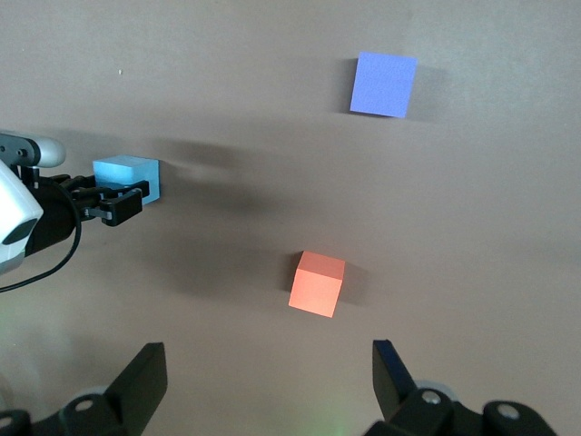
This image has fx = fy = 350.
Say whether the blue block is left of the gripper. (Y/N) Y
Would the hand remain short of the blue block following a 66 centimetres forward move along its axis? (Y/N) N
